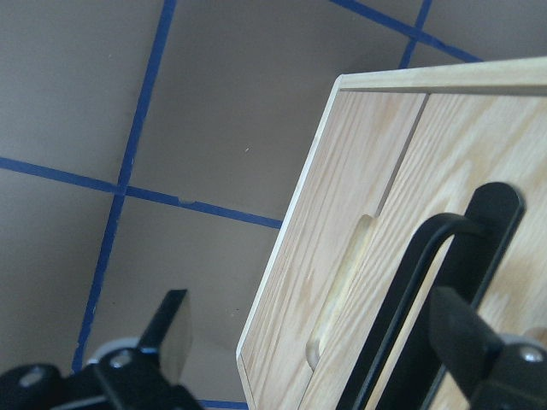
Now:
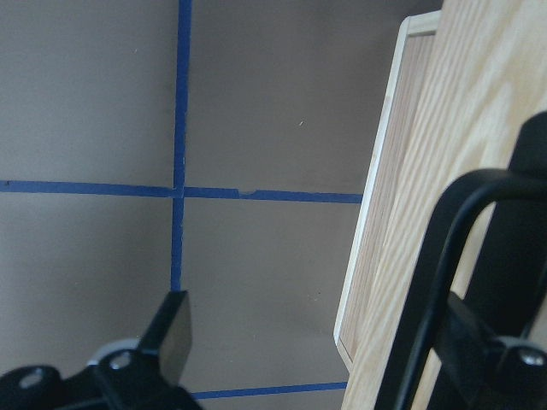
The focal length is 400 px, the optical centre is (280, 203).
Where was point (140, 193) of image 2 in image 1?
[84, 184]
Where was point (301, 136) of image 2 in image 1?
[243, 161]
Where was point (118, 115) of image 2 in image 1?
[79, 109]
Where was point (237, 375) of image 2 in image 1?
hidden
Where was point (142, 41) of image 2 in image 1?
[116, 49]
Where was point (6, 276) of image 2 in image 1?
out of view
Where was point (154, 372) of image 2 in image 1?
on the gripper
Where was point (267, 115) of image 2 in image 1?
[216, 137]
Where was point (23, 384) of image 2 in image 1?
on the gripper
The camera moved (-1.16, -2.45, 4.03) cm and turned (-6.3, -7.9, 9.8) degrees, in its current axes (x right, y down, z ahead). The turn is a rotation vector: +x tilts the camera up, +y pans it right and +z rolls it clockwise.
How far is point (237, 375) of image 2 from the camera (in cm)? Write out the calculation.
In image 1: hidden, so can't triangulate
Estimated depth: about 44.3 cm
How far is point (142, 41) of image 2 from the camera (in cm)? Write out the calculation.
In image 1: (116, 49)
Lens distortion: small
Corrected for the turn = (116, 49) rotated by (6.3, 7.9, -9.8) degrees = (144, 32)
Shift in y = 32 - 41 = -9 px, too small to triangulate
Estimated depth: about 31.5 cm
